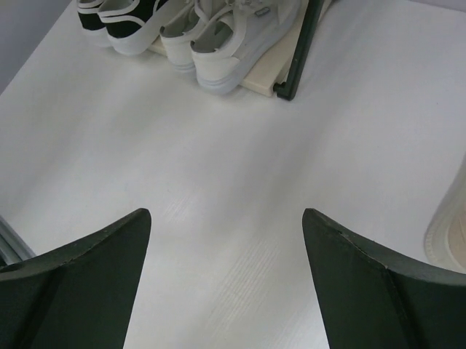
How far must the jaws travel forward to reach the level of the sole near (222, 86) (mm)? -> Close to 309 mm.
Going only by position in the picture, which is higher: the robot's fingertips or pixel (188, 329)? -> The robot's fingertips are higher in the picture.
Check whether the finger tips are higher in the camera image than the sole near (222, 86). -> No.
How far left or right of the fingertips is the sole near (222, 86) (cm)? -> Approximately 1.1 cm left.
